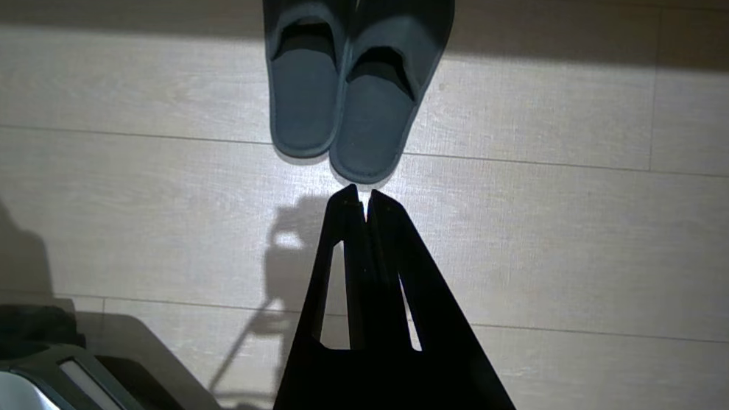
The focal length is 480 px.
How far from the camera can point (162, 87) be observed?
0.551 m

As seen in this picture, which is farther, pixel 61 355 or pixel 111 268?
pixel 111 268

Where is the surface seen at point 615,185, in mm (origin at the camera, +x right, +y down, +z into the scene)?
(293, -22, 582)

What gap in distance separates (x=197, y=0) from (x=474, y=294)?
0.478 metres

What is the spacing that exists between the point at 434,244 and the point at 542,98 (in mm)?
214

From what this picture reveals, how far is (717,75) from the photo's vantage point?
59.3 cm

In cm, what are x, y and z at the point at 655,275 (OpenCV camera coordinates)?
(34.1, 8.4, 58.0)

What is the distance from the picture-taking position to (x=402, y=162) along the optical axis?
567 millimetres

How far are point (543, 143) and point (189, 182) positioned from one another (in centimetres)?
42.1

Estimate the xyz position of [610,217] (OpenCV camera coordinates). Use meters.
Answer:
(0.287, 0.015, 0.580)

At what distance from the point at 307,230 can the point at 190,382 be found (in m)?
0.228

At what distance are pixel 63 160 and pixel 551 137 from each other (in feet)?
1.902

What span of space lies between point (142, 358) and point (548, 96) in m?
0.571

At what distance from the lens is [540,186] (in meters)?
0.576

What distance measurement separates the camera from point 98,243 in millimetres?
539

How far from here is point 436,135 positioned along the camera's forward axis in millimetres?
571

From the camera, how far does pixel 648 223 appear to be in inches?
22.93

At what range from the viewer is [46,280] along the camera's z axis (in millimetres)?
532

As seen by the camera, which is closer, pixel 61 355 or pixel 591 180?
pixel 61 355

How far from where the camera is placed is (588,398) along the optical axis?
0.570 meters
